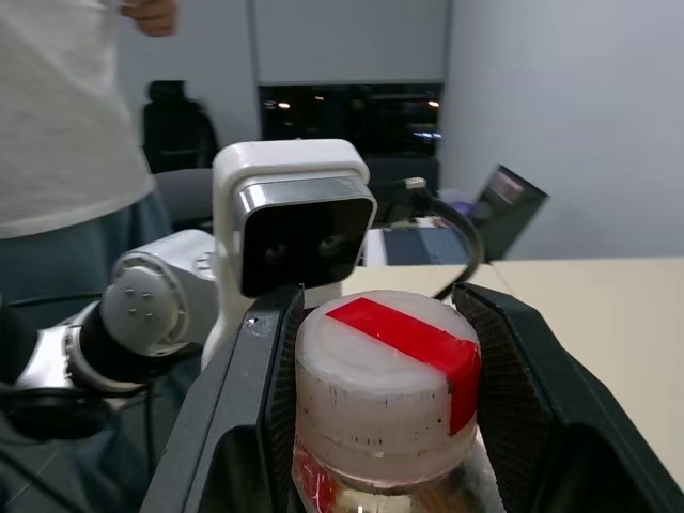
* **range the spot at pixel (x=438, y=311) to the cap at (x=385, y=386):** 2.5 centimeters
* **est. distance the spot at pixel (x=346, y=312) to the spot at pixel (x=235, y=241):** 4.7 centimeters
* **farther from lens, the spot at pixel (x=63, y=405) or the spot at pixel (x=346, y=312):** the spot at pixel (x=63, y=405)
* **the cap at (x=385, y=386) distance to camera:** 7.3 centimeters
* **the spot at pixel (x=235, y=241) depth:** 12.2 centimeters
